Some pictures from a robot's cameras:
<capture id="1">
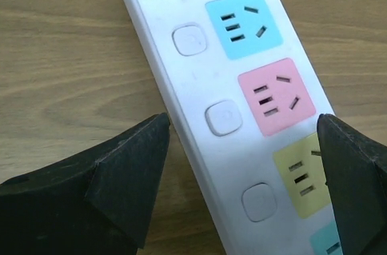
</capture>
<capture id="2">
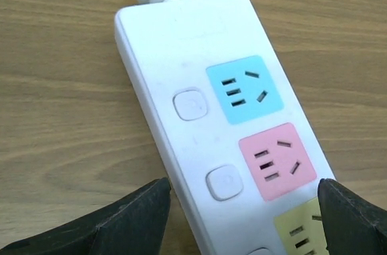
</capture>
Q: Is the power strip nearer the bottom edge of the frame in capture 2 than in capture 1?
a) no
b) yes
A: b
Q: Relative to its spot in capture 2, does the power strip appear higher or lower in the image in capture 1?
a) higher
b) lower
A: a
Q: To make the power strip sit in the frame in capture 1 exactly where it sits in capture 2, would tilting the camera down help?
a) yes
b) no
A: b
